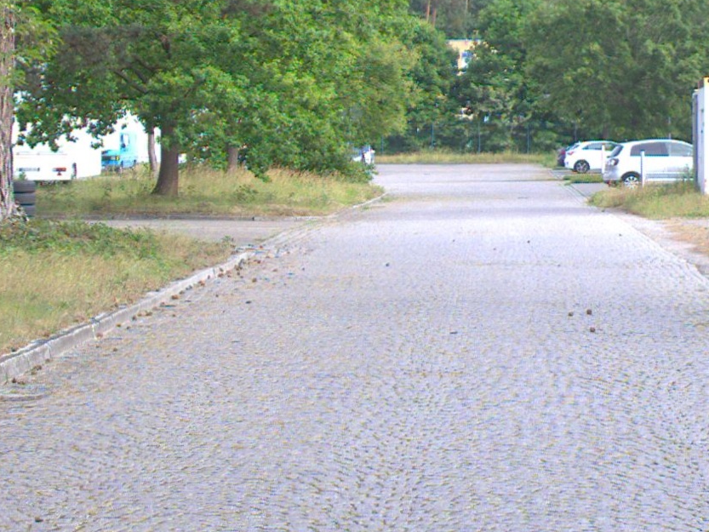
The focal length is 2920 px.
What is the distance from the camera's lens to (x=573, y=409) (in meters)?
17.1

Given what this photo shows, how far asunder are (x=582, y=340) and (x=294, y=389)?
4811 mm

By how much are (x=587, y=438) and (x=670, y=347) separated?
7.45 meters

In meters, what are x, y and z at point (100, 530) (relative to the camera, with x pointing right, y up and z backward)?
(-1.03, -1.07, -11.89)

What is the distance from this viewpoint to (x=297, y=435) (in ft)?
51.2

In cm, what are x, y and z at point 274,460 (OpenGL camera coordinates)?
(-39, -95, -1430)

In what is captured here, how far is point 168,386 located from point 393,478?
603cm

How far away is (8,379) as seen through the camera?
19.6m

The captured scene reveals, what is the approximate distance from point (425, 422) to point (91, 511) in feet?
13.3

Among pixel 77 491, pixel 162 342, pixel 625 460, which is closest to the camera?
pixel 77 491

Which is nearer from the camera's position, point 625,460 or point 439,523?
point 439,523

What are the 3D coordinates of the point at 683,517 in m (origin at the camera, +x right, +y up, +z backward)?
(1.38, -1.05, -12.20)

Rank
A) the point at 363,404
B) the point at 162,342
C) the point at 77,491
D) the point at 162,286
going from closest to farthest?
1. the point at 77,491
2. the point at 363,404
3. the point at 162,342
4. the point at 162,286

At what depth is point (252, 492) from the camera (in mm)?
12994

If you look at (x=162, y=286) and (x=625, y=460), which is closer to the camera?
(x=625, y=460)

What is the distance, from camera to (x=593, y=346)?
22.5 metres

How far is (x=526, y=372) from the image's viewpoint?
19.9 metres

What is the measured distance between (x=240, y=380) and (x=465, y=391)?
75.3 inches

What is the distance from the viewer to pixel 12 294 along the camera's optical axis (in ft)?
79.5

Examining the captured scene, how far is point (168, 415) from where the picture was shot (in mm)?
17083

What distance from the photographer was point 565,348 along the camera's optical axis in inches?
865

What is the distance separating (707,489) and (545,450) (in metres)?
1.59
